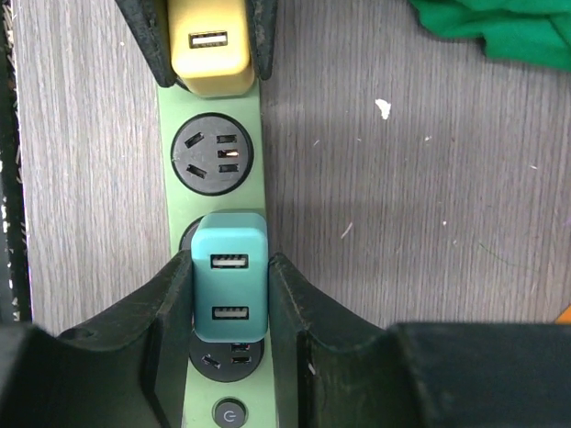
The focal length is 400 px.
- Quick one: the socket at column 211, row 143 narrower than 70 mm?
- yep
- What displacement of the socket at column 211, row 143, in camera-frame left/right, up/down and forward/back, would make it coincide with the pale blue adapter at column 229, row 249? I need it in mm. No need to be exact.
- right by 9 mm, down by 42 mm, back by 40 mm
- From what you can see on screen, is the yellow plug at column 206, row 9 up or down from the pale blue adapter at column 229, row 249?
- up
